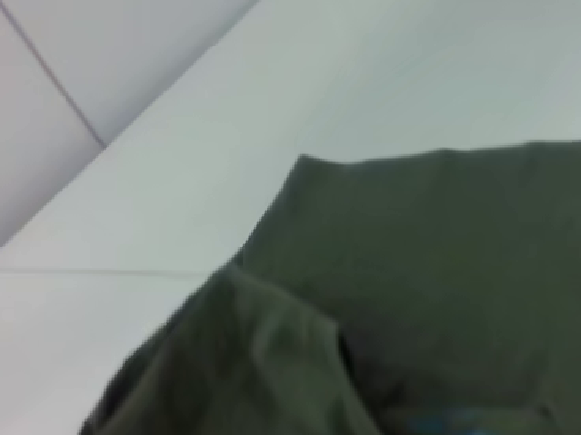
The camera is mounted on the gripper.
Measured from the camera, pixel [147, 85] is 111.1cm away.
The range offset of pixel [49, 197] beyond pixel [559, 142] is 43.8cm.
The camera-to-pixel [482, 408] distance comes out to 44.0cm.
